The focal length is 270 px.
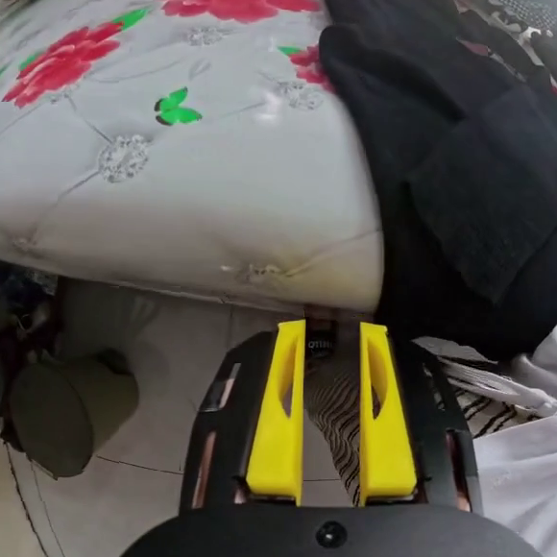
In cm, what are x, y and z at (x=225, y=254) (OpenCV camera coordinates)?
(-3.5, -1.6, 17.8)

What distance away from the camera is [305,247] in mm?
175

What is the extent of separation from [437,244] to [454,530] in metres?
0.179

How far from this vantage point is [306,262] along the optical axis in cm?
17.9

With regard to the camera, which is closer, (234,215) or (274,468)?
(274,468)

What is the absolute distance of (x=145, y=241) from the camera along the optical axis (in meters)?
0.172

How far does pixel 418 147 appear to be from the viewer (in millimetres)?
184

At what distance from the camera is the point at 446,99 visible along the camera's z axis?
19.9 cm

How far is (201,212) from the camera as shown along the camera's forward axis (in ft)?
0.545

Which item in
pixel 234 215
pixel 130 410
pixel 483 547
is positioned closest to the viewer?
pixel 483 547

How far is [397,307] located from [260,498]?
6.82 inches

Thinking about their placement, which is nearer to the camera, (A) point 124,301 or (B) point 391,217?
(B) point 391,217

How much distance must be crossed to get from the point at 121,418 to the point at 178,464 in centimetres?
29.9

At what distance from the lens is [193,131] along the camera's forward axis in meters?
0.168

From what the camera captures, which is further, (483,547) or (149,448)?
(149,448)

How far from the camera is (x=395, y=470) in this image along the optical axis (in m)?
0.052

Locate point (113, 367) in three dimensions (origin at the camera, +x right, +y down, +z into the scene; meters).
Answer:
(-0.652, 0.307, 0.921)

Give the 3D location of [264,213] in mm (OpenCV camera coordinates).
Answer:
(-9, -40, 169)

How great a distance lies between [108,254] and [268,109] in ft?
0.489

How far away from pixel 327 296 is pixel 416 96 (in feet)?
0.660

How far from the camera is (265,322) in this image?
0.988 meters

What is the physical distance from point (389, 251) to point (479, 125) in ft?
0.578

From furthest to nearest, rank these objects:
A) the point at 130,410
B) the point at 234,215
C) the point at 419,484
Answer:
the point at 130,410 > the point at 234,215 > the point at 419,484
